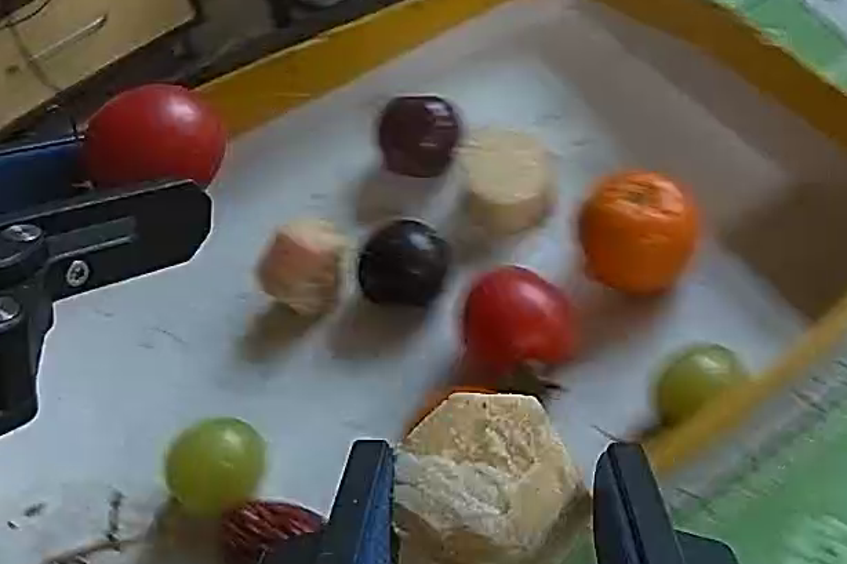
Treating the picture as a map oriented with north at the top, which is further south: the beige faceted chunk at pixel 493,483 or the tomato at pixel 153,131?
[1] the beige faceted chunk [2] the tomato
[1] the beige faceted chunk
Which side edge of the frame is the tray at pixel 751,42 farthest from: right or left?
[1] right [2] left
[2] left
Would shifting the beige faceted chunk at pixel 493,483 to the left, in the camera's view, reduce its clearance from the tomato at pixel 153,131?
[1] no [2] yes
[2] yes
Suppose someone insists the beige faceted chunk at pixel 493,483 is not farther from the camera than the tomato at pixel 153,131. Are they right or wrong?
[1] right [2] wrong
[1] right
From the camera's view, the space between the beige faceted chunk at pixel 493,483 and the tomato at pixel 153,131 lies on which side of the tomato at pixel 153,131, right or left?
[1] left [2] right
[2] right
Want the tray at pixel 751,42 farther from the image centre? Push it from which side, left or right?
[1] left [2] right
[1] left
